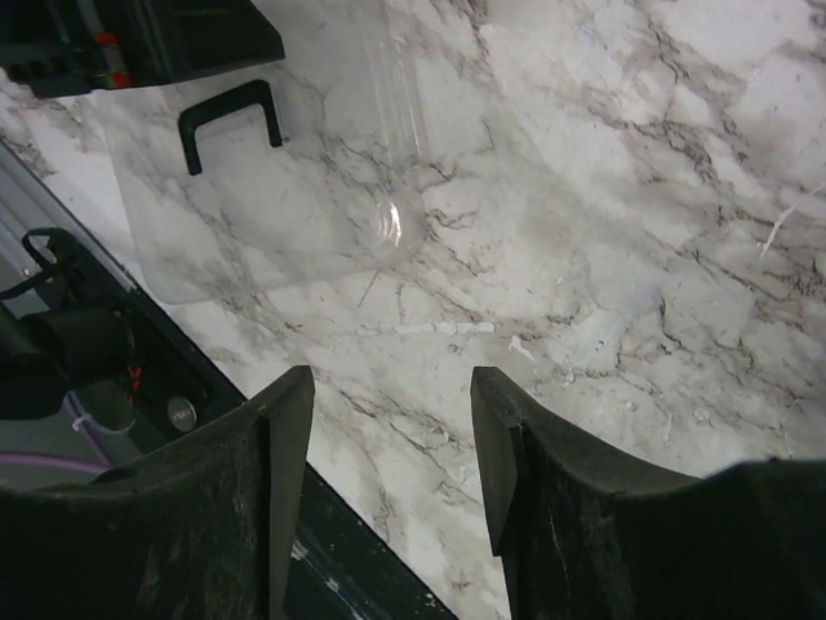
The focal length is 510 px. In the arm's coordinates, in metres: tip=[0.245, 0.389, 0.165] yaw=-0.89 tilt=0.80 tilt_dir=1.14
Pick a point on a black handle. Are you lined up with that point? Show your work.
Black handle: pixel (251, 93)
Going straight down, the gripper lands at: (510, 300)
Gap right in the image ≈ -0.152 m
Gap up in the image ≈ 0.117 m
Image right, in the arm's axes = (cos(yaw), sin(yaw)) = (cos(-0.89), sin(-0.89)) = (0.629, -0.777)
Image up, in the arm's axes = (-sin(yaw), cos(yaw)) = (0.777, 0.629)
Move = gap right × image right + gap up × image up = -0.152 × (0.629, -0.777) + 0.117 × (0.777, 0.629) = (-0.005, 0.192) m
Target = tip + move = (0.245, 0.389) + (-0.005, 0.192) = (0.240, 0.581) m
Distance to move = √((-0.005)² + 0.192²) = 0.192 m
Lined up (within 0.02 m)? 0.192 ≥ 0.02, so no
